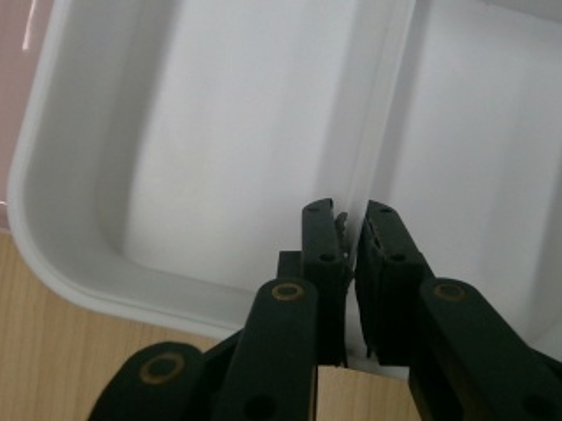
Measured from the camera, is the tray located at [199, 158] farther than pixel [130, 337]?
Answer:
No.
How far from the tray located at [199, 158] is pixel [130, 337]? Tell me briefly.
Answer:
The distance is about 17.0 cm.
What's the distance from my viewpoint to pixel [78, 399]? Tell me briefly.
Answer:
Maybe 29.6 cm.
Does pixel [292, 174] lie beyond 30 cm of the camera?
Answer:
No.
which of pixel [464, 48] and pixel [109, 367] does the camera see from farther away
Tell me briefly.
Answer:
Farther: pixel [109, 367]
